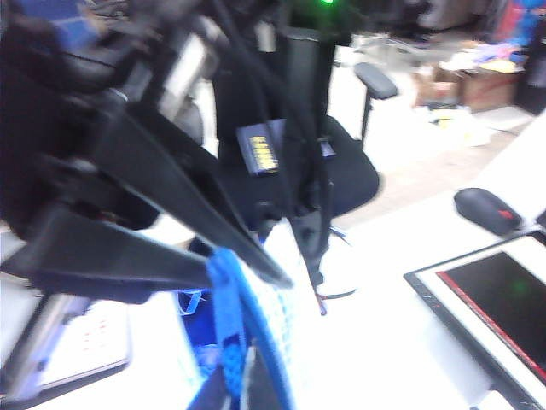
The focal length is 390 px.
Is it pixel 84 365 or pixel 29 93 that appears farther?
pixel 84 365

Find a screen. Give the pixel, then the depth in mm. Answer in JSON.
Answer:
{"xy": [503, 299], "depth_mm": 488}

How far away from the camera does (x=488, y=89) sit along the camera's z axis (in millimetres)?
2665

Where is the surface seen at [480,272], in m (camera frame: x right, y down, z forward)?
(0.270, 0.090, 0.524)

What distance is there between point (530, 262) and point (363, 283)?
0.227 m

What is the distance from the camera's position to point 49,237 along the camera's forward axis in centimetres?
13.2

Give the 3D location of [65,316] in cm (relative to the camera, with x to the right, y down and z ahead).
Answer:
(-8.8, 4.5, 15.9)

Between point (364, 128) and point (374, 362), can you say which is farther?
point (364, 128)

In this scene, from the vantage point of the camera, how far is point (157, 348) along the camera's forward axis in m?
0.504

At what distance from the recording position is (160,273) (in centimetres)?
13.2

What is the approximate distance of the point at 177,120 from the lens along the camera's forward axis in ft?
0.561

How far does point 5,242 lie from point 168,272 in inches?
25.92

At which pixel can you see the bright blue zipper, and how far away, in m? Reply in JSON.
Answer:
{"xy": [226, 317], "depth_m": 0.101}

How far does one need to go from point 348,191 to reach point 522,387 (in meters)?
0.733

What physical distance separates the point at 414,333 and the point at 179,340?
295 mm

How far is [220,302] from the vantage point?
0.345ft

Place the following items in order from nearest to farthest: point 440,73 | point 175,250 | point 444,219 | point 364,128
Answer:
point 175,250
point 444,219
point 364,128
point 440,73

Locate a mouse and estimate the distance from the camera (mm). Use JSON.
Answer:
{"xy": [486, 207], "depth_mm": 622}

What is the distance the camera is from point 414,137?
97.81 inches

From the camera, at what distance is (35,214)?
0.494 feet
